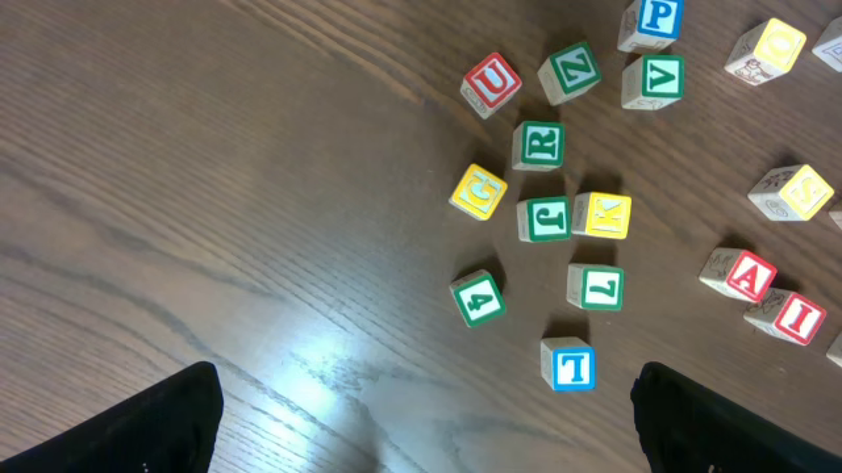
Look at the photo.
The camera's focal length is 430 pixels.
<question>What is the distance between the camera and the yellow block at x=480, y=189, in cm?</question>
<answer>Roughly 30.0 cm.</answer>
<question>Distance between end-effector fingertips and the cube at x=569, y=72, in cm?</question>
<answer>Roughly 27.0 cm.</answer>
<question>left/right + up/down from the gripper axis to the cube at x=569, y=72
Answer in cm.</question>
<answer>Right: 10.1 cm and up: 4.5 cm.</answer>
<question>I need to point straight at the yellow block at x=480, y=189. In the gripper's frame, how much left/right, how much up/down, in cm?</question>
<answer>Right: 4.0 cm and down: 3.0 cm.</answer>
